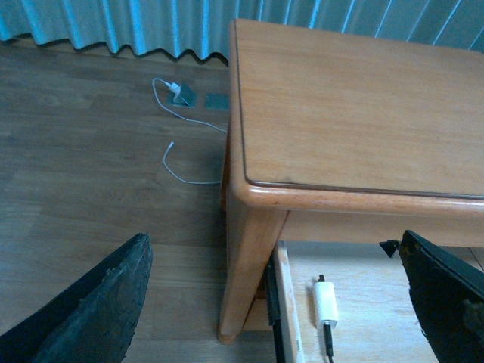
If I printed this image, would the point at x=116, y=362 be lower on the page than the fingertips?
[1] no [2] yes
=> 2
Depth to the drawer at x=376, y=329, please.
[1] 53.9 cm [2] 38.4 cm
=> 2
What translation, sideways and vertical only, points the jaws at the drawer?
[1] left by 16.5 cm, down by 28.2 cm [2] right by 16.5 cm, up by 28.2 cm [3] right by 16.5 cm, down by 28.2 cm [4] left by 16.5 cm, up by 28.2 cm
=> 3
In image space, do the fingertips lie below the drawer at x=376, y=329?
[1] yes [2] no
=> 2
